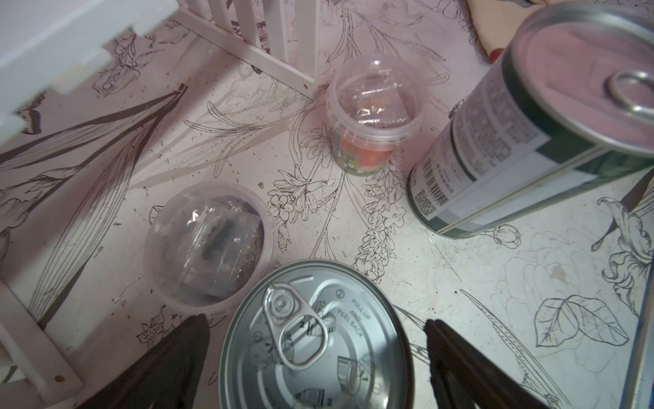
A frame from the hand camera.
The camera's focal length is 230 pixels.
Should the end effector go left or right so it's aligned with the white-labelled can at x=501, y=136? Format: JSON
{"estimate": "right"}
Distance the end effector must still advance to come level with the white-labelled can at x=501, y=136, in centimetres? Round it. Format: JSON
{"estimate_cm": 4}
